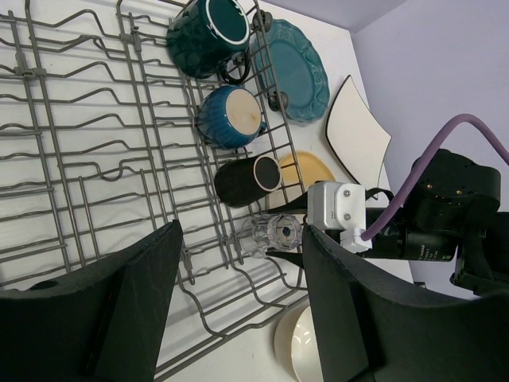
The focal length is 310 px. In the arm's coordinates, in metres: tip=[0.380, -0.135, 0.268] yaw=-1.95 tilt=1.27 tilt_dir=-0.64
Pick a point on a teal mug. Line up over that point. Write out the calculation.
Teal mug: pixel (208, 32)
Spot straight below the gripper: (99, 258)
Gap right in the picture: about 0.060 m
Gap up in the picture: about 0.270 m
Picture right, in the arm's axes = (cos(yaw), sin(yaw)) = (cos(-1.95), sin(-1.95)) = (-0.370, -0.929)
Picture up, in the arm's axes = (-sin(yaw), cos(yaw)) = (0.929, -0.370)
Move = gap right * picture right + gap up * picture up = 0.060 * (-0.370, -0.929) + 0.270 * (0.929, -0.370) = (0.229, -0.156) m
New position = tip + move = (0.380, -0.135) + (0.229, -0.156) = (0.609, -0.291) m
Length of the move = sqrt(0.229^2 + (-0.156)^2) = 0.277 m
Lined up before the move (within 0.02 m)? 0.277 >= 0.02, so no
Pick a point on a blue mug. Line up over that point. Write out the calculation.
Blue mug: pixel (231, 118)
Spot straight below the gripper: (99, 258)
Gap right in the picture: about 0.112 m
Gap up in the picture: about 0.180 m
Picture right, in the arm's axes = (cos(yaw), sin(yaw)) = (cos(-1.95), sin(-1.95)) = (-0.370, -0.929)
Picture up, in the arm's axes = (-sin(yaw), cos(yaw)) = (0.929, -0.370)
Move = gap right * picture right + gap up * picture up = 0.112 * (-0.370, -0.929) + 0.180 * (0.929, -0.370) = (0.126, -0.171) m
New position = tip + move = (0.380, -0.135) + (0.126, -0.171) = (0.506, -0.306) m
Length of the move = sqrt(0.126^2 + (-0.171)^2) = 0.212 m
Lined up before the move (within 0.02 m)? 0.212 >= 0.02, so no
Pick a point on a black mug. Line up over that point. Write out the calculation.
Black mug: pixel (246, 181)
Spot straight below the gripper: (99, 258)
Gap right in the picture: about 0.143 m
Gap up in the picture: about 0.102 m
Picture right, in the arm's axes = (cos(yaw), sin(yaw)) = (cos(-1.95), sin(-1.95)) = (-0.370, -0.929)
Picture up, in the arm's axes = (-sin(yaw), cos(yaw)) = (0.929, -0.370)
Move = gap right * picture right + gap up * picture up = 0.143 * (-0.370, -0.929) + 0.102 * (0.929, -0.370) = (0.042, -0.171) m
New position = tip + move = (0.380, -0.135) + (0.042, -0.171) = (0.422, -0.306) m
Length of the move = sqrt(0.042^2 + (-0.171)^2) = 0.176 m
Lined up before the move (within 0.02 m)? 0.176 >= 0.02, so no
